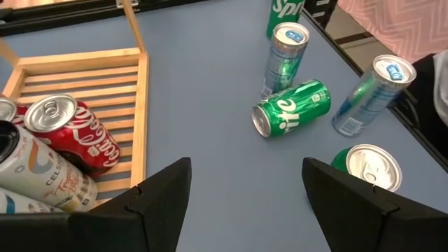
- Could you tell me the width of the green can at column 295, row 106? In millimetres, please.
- 60mm or so.
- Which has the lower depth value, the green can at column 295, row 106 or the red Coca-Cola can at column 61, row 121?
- The red Coca-Cola can, I think.
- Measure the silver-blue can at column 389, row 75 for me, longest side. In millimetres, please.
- Maybe 140mm.
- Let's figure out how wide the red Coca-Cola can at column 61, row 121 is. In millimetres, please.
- Maybe 60mm.
